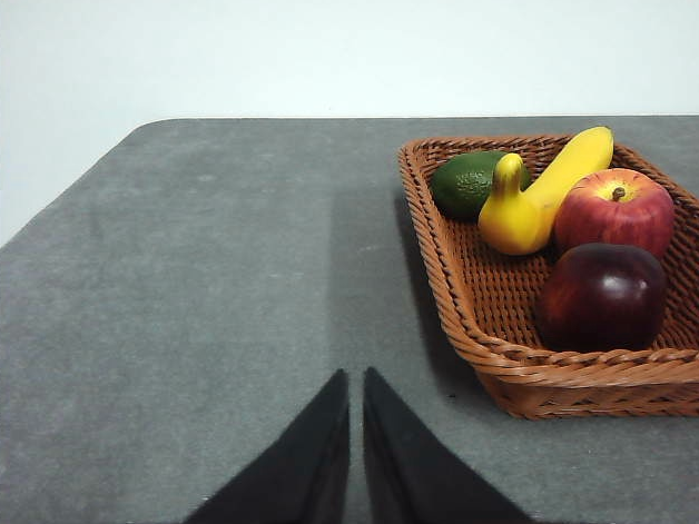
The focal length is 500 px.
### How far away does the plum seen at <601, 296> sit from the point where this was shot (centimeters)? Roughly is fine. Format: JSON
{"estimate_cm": 25}

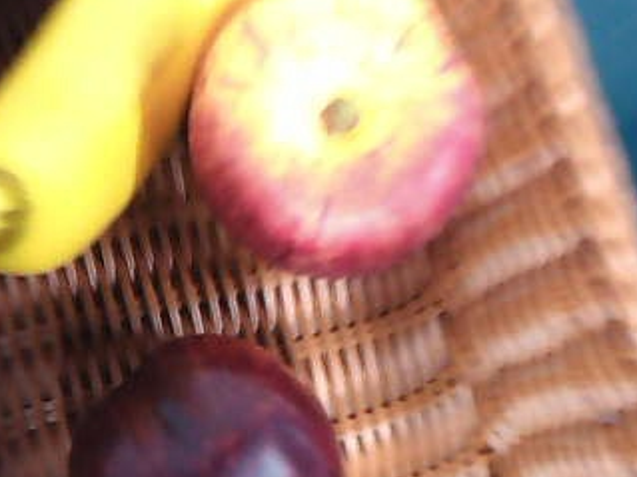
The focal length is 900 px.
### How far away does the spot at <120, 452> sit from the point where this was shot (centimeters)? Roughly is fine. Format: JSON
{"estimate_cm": 18}

